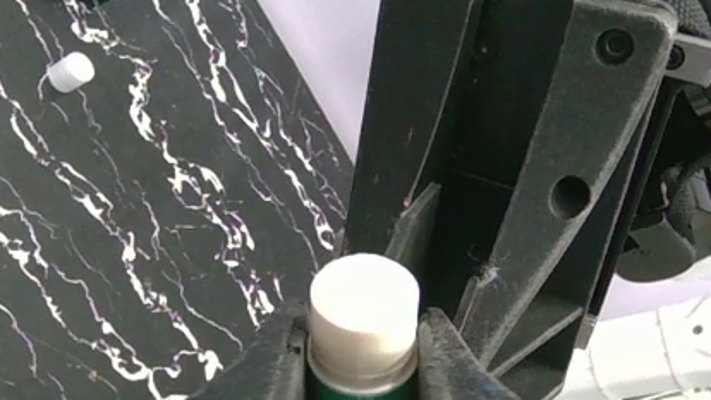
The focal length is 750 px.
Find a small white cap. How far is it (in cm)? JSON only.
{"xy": [364, 287], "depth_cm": 11.7}
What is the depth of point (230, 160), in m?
0.621
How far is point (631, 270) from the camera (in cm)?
30.1
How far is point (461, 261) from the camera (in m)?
0.184
